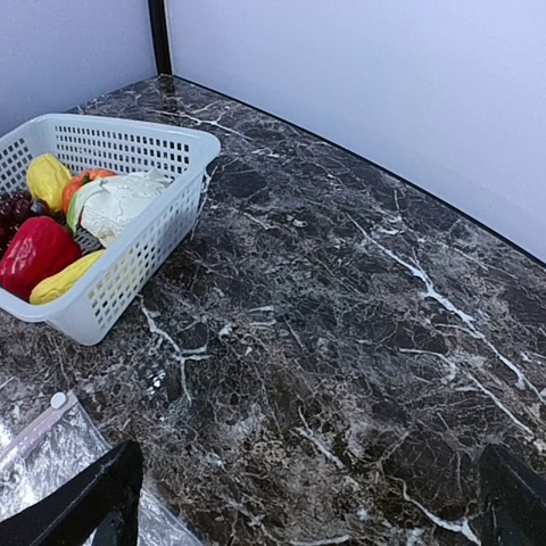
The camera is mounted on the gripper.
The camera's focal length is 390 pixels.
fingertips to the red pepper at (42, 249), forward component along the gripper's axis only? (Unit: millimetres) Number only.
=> 242
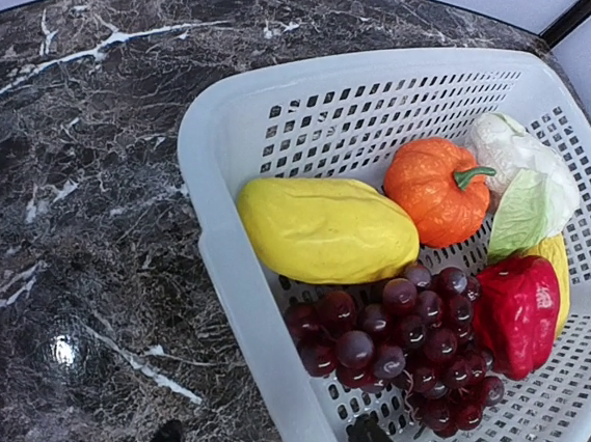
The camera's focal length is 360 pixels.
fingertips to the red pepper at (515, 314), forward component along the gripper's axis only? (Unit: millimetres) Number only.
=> 96
